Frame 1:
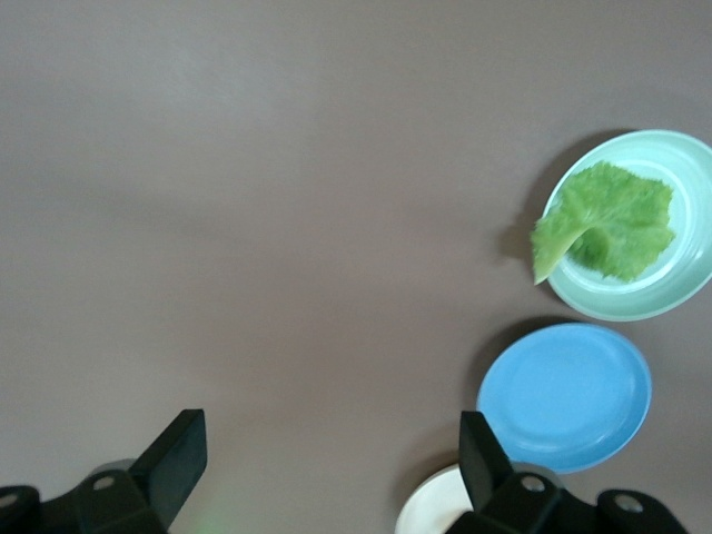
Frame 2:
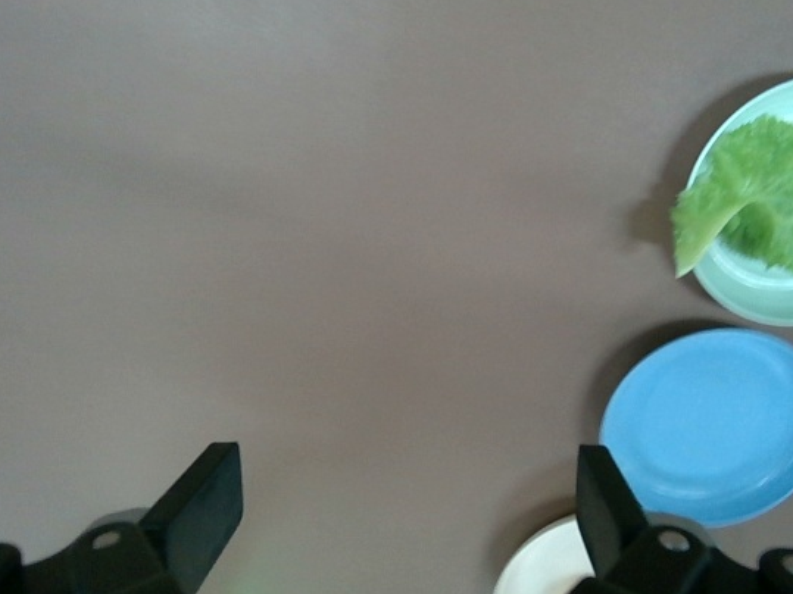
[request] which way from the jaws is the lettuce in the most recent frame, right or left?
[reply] right
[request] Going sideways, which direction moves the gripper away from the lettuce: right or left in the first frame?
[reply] left
